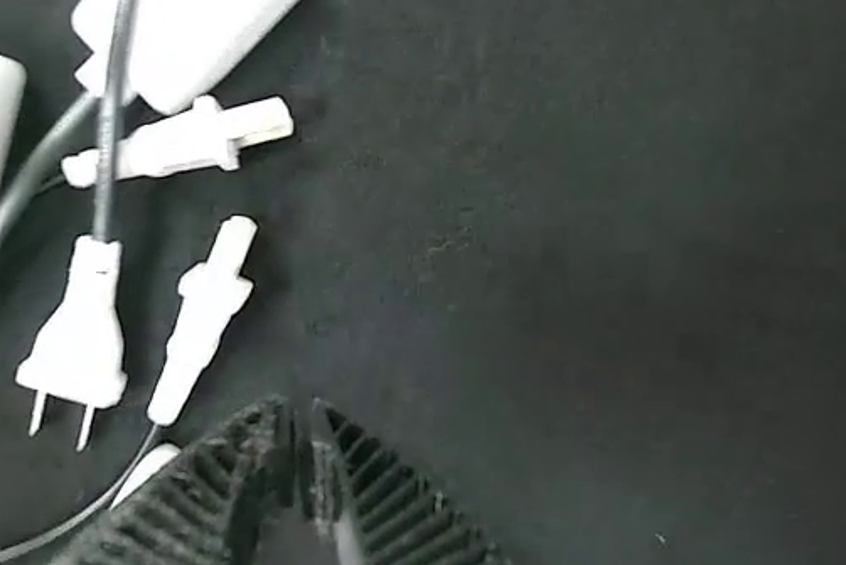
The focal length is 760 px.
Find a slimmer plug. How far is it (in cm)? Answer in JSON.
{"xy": [203, 309], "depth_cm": 17.8}
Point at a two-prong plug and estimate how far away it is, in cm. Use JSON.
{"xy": [74, 343], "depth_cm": 17.9}
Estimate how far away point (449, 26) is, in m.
0.186
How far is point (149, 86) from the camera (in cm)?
17.0
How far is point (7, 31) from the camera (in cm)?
18.6
